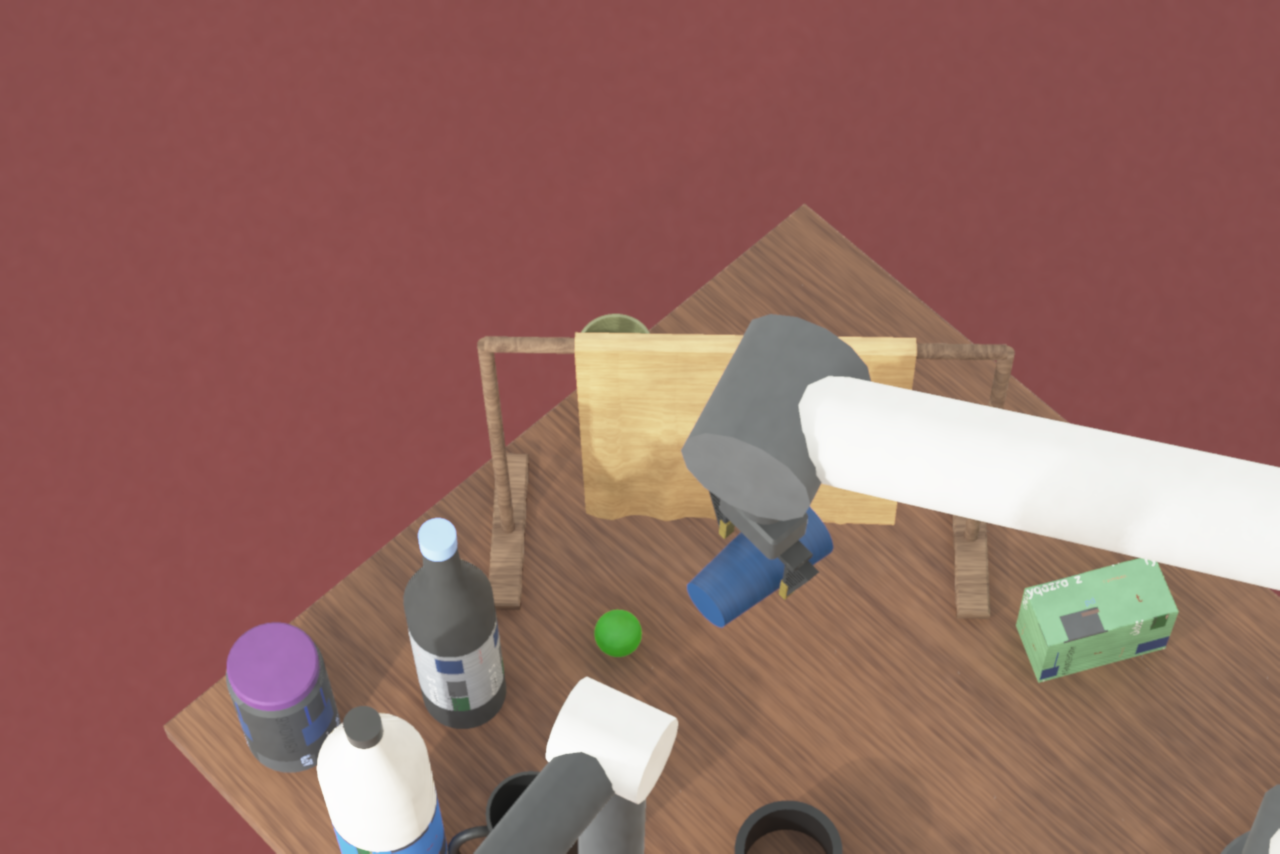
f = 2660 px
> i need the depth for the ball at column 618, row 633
About 2.4 m.
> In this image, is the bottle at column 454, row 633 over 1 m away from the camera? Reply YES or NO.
YES.
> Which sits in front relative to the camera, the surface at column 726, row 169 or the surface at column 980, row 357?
The surface at column 980, row 357.
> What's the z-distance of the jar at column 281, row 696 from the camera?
About 2.2 m.
